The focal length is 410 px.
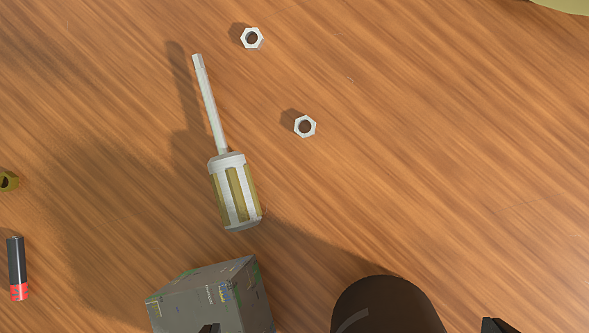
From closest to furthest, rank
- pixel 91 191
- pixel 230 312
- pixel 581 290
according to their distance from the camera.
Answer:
pixel 230 312 < pixel 581 290 < pixel 91 191

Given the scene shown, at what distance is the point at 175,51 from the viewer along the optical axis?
0.897 ft

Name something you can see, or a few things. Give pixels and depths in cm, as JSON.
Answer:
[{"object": "battery", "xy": [17, 268], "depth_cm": 28.5}, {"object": "nut", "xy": [297, 125], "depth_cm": 25.7}, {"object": "screwdriver", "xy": [228, 167], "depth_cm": 24.6}, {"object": "box", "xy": [213, 300], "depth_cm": 21.7}]

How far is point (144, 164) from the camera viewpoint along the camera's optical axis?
10.99 inches

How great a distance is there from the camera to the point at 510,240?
24.8 centimetres

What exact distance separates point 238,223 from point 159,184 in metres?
0.071

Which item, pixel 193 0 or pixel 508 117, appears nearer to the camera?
pixel 508 117

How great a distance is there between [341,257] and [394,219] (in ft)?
0.136

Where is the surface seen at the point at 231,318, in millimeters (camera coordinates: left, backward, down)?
(33, -215, 80)

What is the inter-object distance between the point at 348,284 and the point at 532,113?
6.06 inches

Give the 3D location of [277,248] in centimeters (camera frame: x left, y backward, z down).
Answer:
(1.1, -26.8, 5.4)

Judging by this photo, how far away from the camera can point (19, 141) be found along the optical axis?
292 millimetres

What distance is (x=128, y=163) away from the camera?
0.921 ft

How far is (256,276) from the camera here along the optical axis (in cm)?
26.0

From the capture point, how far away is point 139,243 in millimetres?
282

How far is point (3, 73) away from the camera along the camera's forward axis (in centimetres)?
29.2

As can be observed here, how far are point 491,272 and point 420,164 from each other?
7.9 cm

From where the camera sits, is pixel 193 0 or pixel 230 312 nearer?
pixel 230 312
